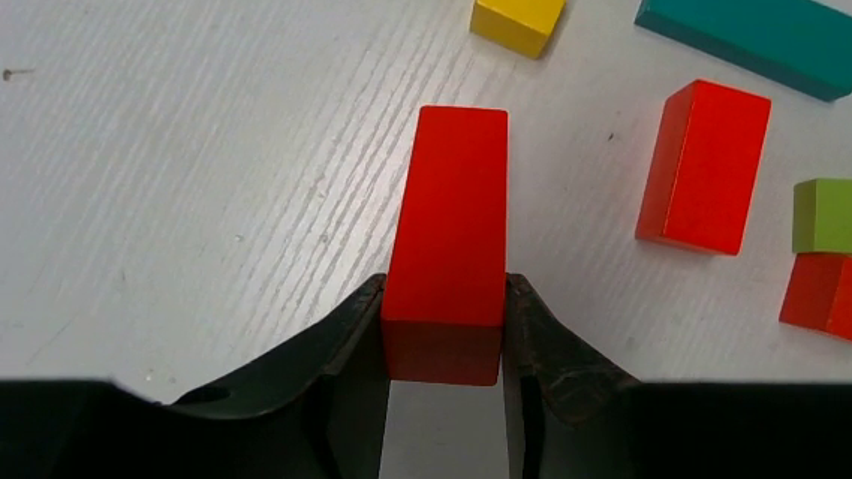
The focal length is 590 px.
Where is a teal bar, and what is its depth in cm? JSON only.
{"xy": [707, 5], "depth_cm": 19.2}
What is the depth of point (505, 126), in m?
0.16
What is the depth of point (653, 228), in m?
0.18
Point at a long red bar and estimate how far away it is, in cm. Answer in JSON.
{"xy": [443, 301], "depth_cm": 12.3}
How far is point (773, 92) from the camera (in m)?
0.20
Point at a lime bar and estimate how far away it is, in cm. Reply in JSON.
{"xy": [843, 216], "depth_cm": 19.1}
